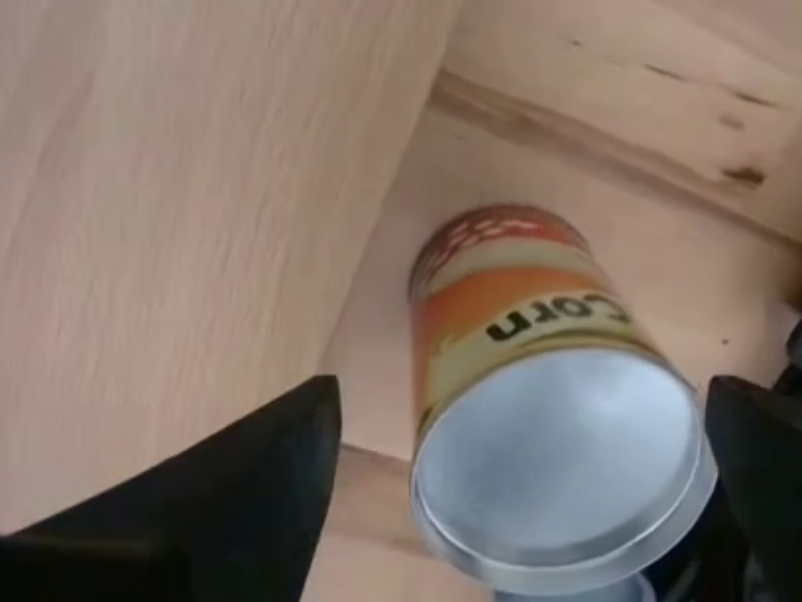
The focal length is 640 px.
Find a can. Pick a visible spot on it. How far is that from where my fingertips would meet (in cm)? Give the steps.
Where the fingertips would meet: at (535, 399), depth ≈ 10.9 cm
Can: at (563, 461), depth ≈ 13.3 cm
Ahead = object depth − fingertip depth = 13.3 − 10.9 = 2.4 cm
Right of the fingertips ≈ 0.8 cm
Down from the fingertips ≈ 1.7 cm
Total distance = √(ahead² + right² + down²) = √(2.4² + 0.8² + 1.7²) = 3.0 cm
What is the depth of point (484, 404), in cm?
12.5
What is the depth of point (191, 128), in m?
0.149
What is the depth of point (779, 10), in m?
0.193
